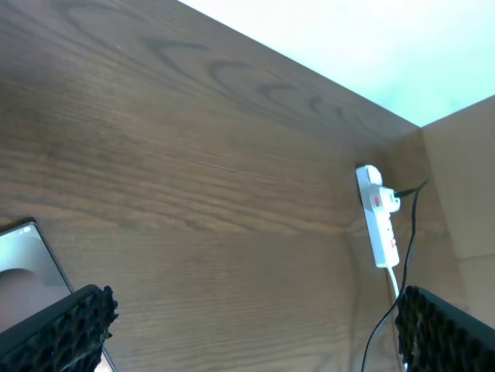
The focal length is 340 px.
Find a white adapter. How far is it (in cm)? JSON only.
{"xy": [381, 202], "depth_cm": 65.0}
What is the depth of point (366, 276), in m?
0.63
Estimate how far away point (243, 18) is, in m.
0.56
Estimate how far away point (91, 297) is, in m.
0.09
